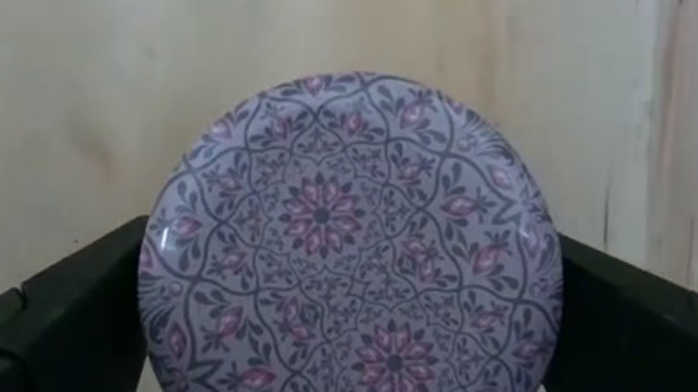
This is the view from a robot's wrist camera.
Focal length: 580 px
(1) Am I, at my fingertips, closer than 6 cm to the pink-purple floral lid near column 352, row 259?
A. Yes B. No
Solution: A
